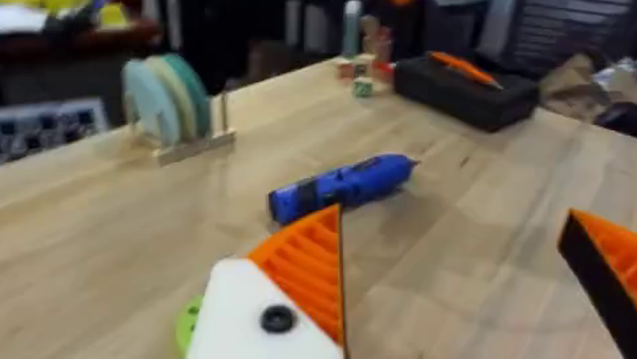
the spot at pixel (229, 105) behind the spot at pixel (229, 192) (depth): 9 inches
the spot at pixel (44, 77) behind the spot at pixel (39, 208) (depth): 59 inches
the spot at pixel (33, 125) behind the spot at pixel (533, 291) (depth): 40 inches
range the spot at pixel (44, 77) to the spot at pixel (39, 208): 70 inches
the spot at pixel (399, 220) observed depth: 23 inches
distance from the spot at pixel (533, 291) to the spot at pixel (399, 220): 7 inches
